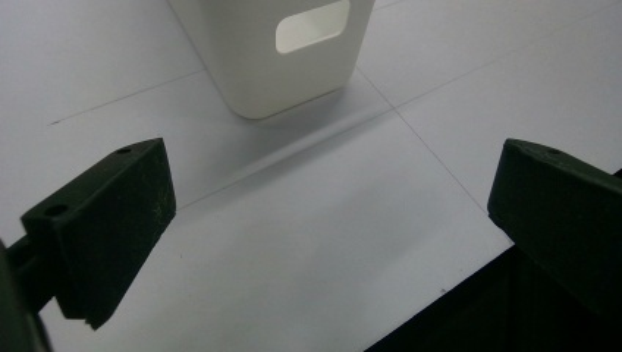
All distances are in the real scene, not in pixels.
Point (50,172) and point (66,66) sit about 8.6 cm from each other.
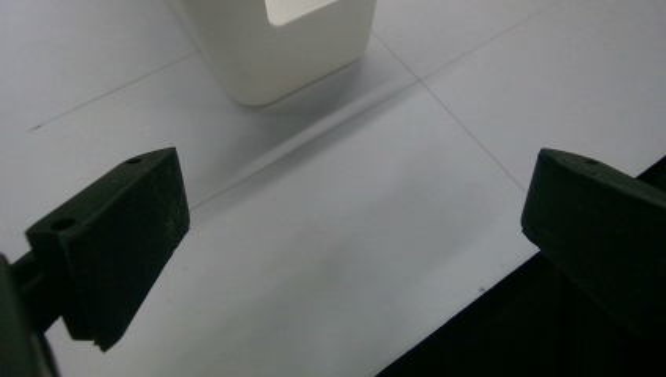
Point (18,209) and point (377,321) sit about 18.3 cm from each other.
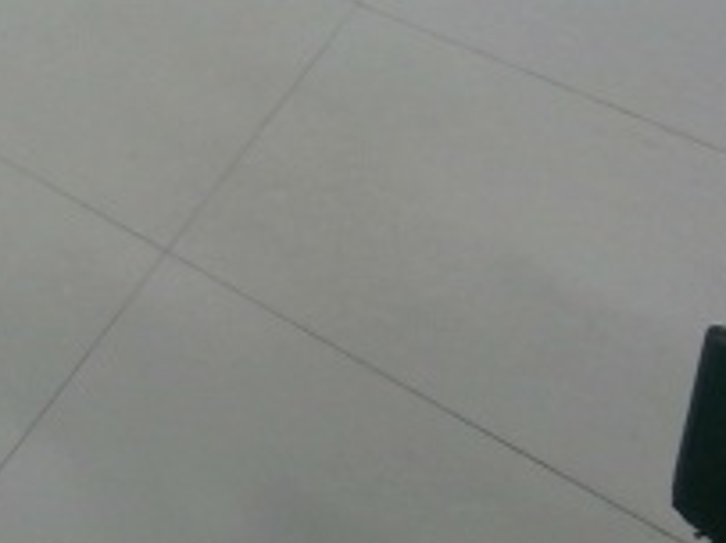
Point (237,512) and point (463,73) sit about 12.8 cm from each other.
